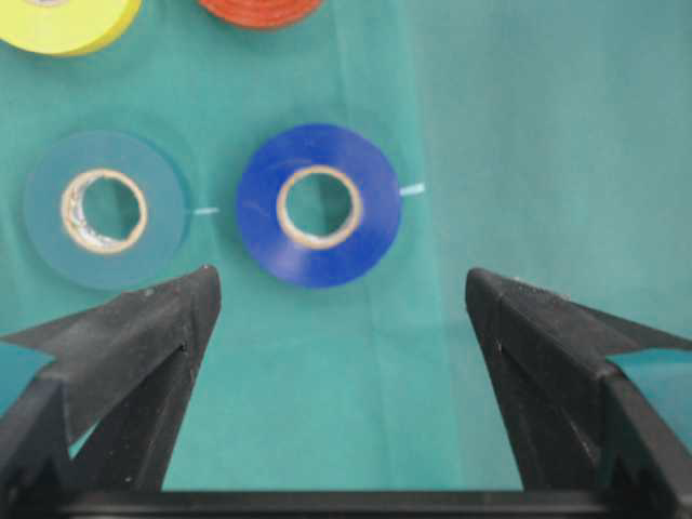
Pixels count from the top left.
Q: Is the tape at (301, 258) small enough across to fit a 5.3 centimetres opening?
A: No
